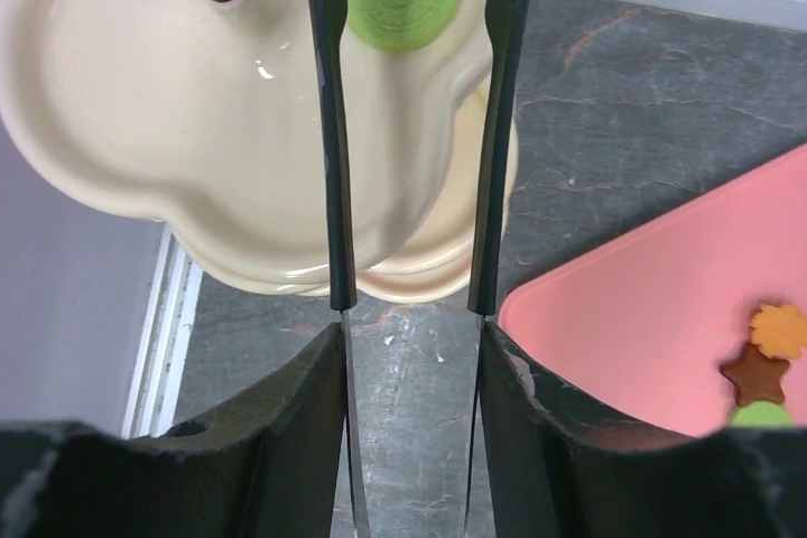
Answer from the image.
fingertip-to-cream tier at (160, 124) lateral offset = 10.0 cm left.
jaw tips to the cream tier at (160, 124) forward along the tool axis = 8.6 cm.
